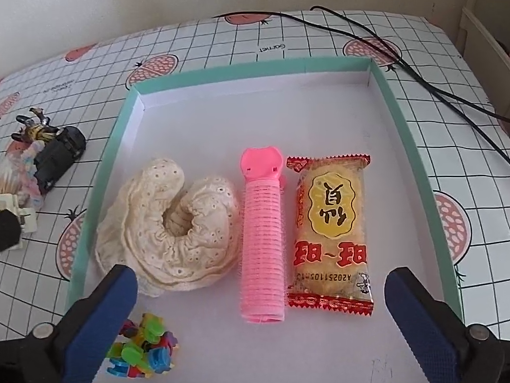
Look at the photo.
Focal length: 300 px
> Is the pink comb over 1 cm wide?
yes
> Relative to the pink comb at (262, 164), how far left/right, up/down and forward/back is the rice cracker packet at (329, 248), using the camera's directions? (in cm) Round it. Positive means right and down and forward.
[+4, +5, -3]
